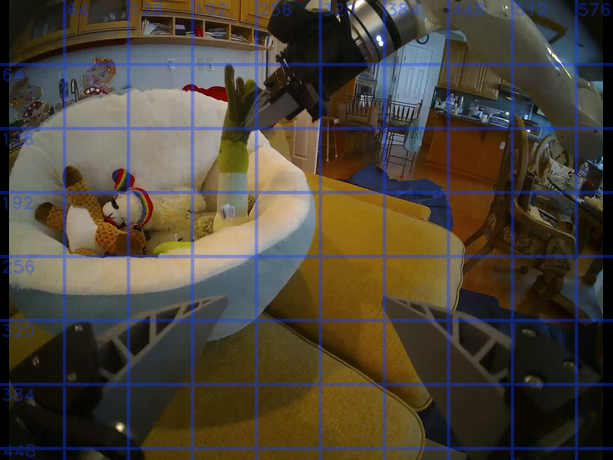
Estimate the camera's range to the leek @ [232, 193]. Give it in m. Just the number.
0.321
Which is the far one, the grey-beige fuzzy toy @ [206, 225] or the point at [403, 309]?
grey-beige fuzzy toy @ [206, 225]
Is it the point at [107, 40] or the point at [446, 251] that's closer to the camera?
point at [446, 251]
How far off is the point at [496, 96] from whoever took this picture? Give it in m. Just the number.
4.076
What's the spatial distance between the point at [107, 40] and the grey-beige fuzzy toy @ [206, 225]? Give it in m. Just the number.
1.817
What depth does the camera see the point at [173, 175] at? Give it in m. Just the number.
0.394
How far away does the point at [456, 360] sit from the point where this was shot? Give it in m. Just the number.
0.062
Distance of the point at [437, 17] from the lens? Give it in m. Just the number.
0.197
